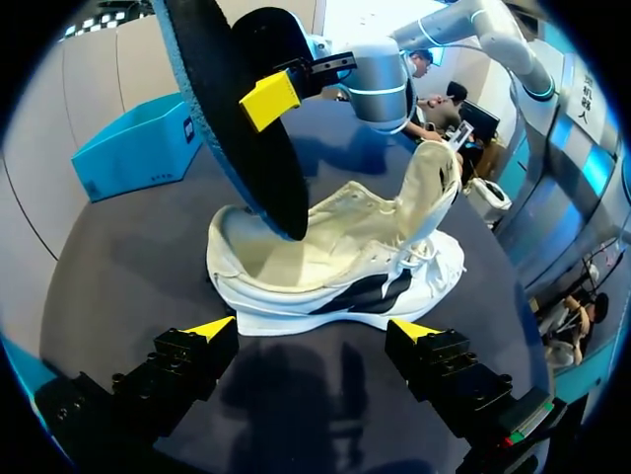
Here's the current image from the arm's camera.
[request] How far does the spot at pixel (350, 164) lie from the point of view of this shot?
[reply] 41.9cm
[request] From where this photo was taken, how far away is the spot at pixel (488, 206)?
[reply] 111.9cm
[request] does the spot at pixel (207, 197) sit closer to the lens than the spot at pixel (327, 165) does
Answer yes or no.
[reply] Yes
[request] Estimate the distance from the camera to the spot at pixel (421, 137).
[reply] 107.2cm
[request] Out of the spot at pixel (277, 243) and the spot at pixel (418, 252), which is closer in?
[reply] The spot at pixel (418, 252)
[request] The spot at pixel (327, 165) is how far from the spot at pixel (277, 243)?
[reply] 27.8cm
